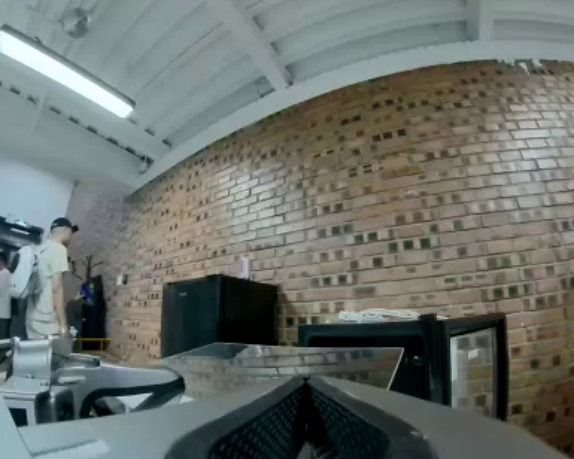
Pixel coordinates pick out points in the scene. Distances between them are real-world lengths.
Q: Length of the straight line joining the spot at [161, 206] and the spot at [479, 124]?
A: 238.2 cm
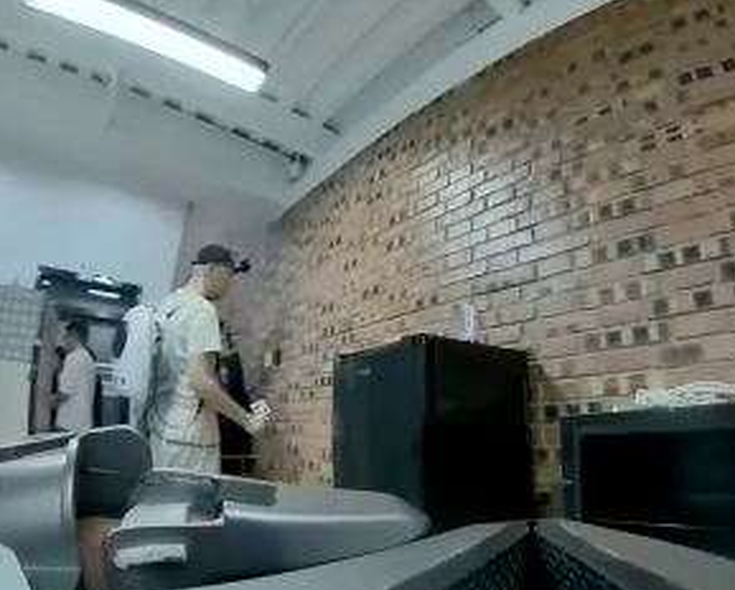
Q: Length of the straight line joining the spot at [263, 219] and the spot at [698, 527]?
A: 340.1 cm
